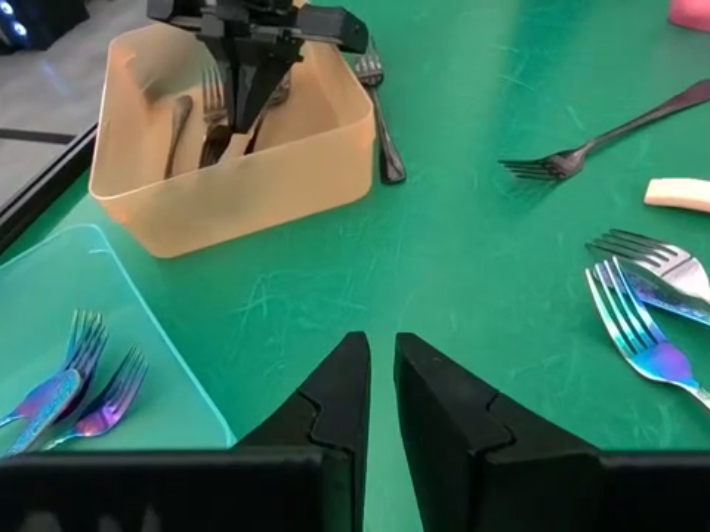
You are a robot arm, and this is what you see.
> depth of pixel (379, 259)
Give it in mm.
Pixel (379, 259) sits about 308 mm away.
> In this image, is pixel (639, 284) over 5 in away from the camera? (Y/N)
Y
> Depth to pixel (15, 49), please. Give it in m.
It's roughly 2.846 m from the lens.
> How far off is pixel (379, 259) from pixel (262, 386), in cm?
About 10.8 cm apart.
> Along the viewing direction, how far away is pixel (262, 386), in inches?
I'd say 10.2 in.
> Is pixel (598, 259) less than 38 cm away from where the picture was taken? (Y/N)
Y
